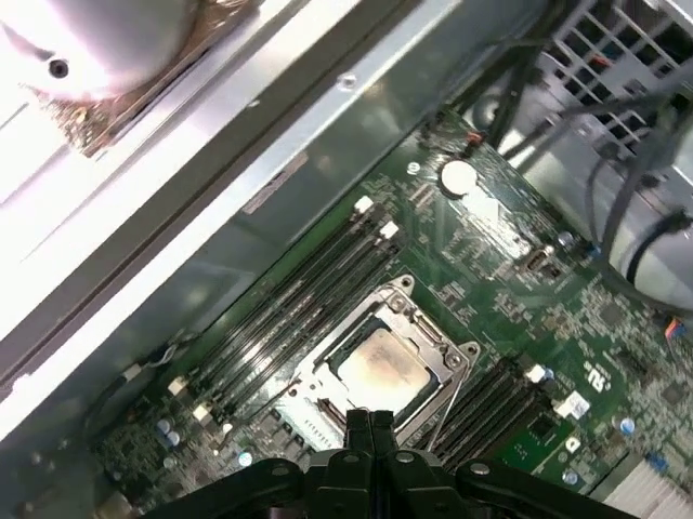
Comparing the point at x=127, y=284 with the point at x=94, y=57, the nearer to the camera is the point at x=127, y=284.
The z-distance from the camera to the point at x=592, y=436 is 251 millimeters.
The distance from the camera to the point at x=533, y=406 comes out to 248 millimeters.
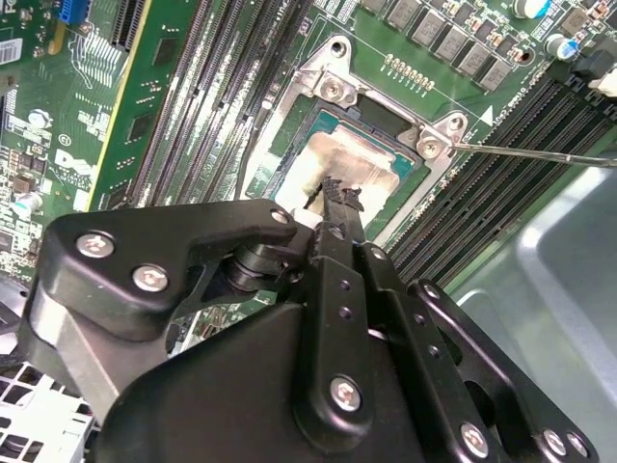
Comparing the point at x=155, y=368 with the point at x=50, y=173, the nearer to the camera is the point at x=155, y=368.
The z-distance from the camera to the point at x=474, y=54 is 137 millimeters.
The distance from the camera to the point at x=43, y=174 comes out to 171 millimeters.
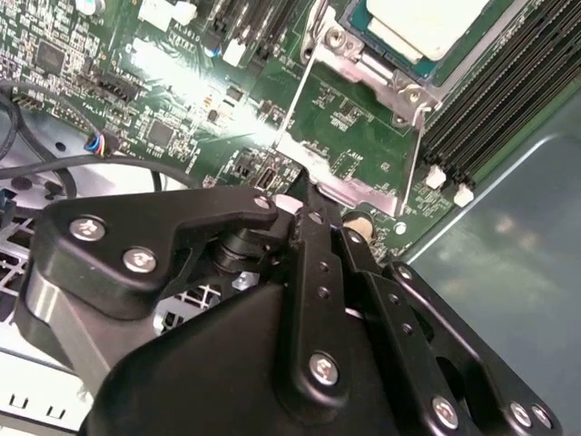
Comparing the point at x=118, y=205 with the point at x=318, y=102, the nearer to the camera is the point at x=118, y=205.
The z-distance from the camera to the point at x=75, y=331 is 64 millimeters.
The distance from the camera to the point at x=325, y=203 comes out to 147 millimeters.
